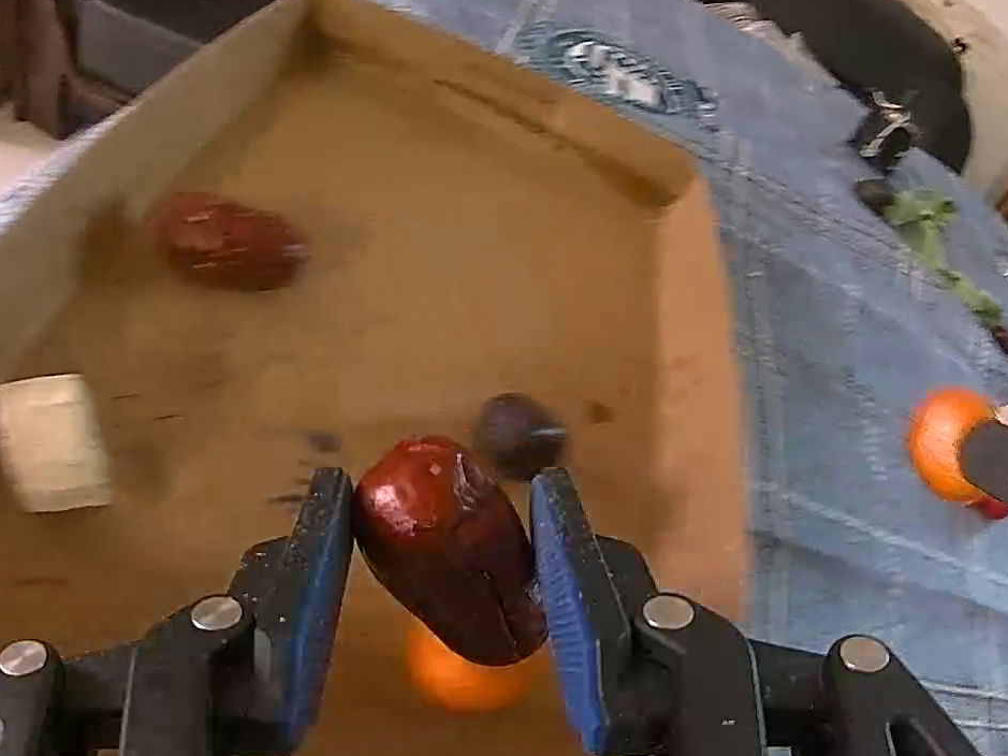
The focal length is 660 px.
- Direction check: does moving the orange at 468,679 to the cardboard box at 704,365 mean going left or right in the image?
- Right
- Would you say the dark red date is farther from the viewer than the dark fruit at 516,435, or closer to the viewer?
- Closer
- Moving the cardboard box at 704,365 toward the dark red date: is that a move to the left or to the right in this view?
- Left
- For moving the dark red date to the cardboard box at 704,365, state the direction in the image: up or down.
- Up
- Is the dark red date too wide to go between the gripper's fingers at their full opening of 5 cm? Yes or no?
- No
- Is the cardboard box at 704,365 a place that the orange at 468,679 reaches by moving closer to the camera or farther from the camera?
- Farther
